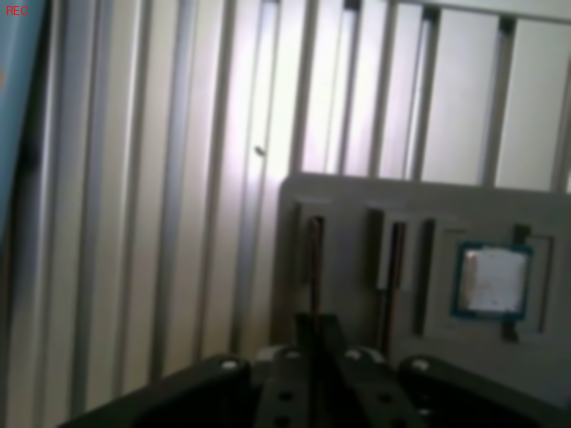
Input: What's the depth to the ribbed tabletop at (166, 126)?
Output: ~19.3 cm
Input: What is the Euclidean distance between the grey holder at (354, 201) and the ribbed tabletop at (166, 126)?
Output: ~10.0 cm
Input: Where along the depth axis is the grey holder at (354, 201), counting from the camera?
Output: ~19.1 cm
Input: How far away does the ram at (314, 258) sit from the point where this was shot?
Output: ~18.8 cm
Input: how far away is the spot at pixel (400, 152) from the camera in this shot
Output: ~19.9 cm
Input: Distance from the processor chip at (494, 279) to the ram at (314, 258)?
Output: ~8.6 cm
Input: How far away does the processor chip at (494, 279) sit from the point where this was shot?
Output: ~18.6 cm
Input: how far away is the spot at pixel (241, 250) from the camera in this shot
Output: ~19.9 cm
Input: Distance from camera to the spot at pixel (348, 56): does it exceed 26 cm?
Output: no
